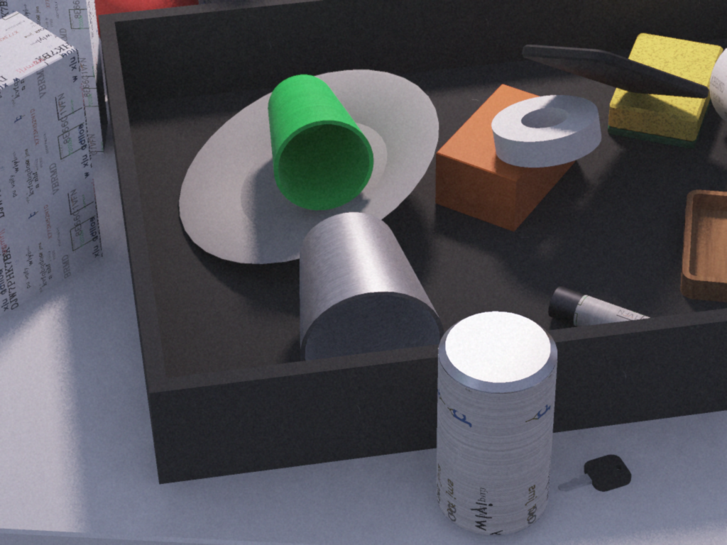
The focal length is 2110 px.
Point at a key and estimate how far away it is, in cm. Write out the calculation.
Location: (601, 475)
Edge pixels: (558, 487), (626, 467)
Span in pixels = √((626 − 558)² + (487 − 467)²) = 71 px
Actual span ≈ 4.4 cm
Depth = focal length × actual span ÷ span in pixels = 2110 × 4.4 ÷ 71 = 130.8 cm
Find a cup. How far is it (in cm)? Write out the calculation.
Location: (351, 273)
Edge pixels: (299, 290), (415, 275)
Span in pixels = √((415 − 299)² + (290 − 275)²) = 117 px
Actual span ≈ 7.3 cm
Depth = focal length × actual span ÷ span in pixels = 2110 × 7.3 ÷ 117 = 131.6 cm
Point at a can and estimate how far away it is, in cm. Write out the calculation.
Location: (495, 422)
Edge pixels: (494, 535), (498, 312)
Span in pixels = √((498 − 494)² + (535 − 312)²) = 223 px
Actual span ≈ 13.2 cm
Depth = focal length × actual span ÷ span in pixels = 2110 × 13.2 ÷ 223 = 124.9 cm
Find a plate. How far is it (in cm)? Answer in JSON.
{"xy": [249, 195], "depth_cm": 145.7}
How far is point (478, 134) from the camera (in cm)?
144.5
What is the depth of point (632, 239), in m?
1.43
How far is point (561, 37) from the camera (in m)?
1.58
